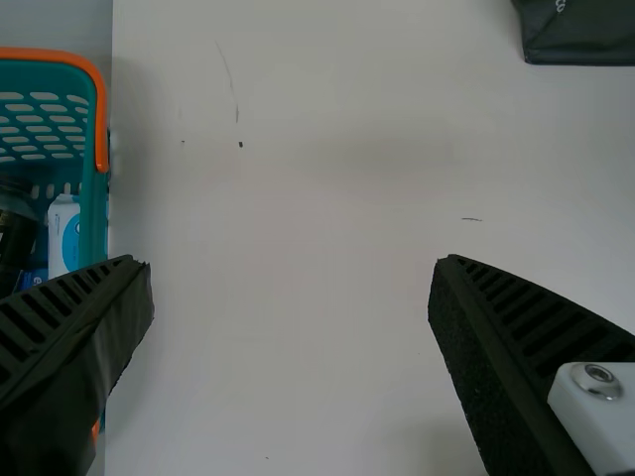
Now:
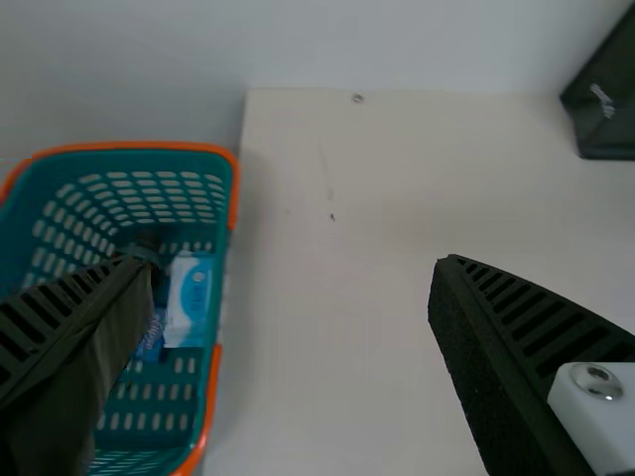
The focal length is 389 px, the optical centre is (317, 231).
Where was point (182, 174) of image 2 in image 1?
[33, 95]
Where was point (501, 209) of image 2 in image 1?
[439, 127]
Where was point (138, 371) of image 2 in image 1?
hidden
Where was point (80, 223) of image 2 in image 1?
out of view
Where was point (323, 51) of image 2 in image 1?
out of view
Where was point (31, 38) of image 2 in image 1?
out of view
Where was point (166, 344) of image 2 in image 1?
hidden
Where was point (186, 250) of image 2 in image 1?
[66, 193]
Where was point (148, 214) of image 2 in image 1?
[3, 151]
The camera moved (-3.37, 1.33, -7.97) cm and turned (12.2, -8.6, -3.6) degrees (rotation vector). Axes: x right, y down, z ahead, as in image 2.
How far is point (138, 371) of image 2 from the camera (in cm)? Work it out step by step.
Same point in image 1: hidden, so can't triangulate
Depth: about 53.5 cm
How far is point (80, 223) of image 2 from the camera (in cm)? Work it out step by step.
Same point in image 1: out of view, so can't triangulate
Depth: about 54.0 cm
